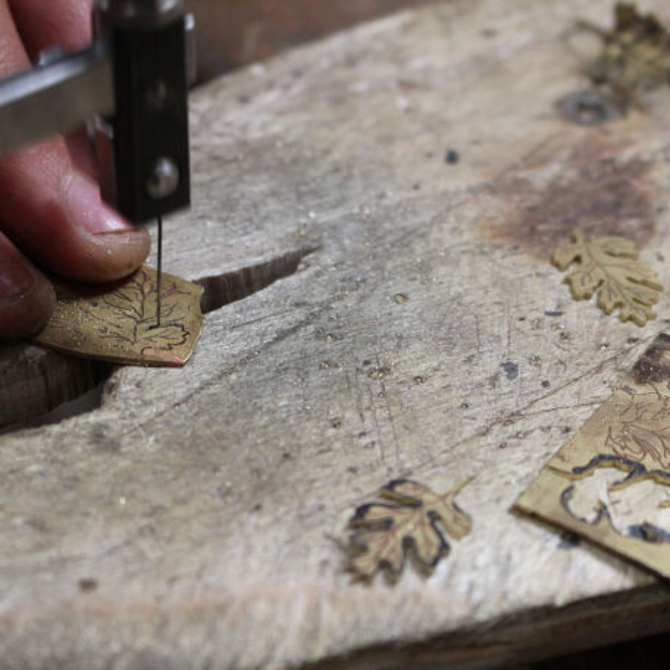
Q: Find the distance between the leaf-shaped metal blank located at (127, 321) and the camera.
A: 20.0 centimeters
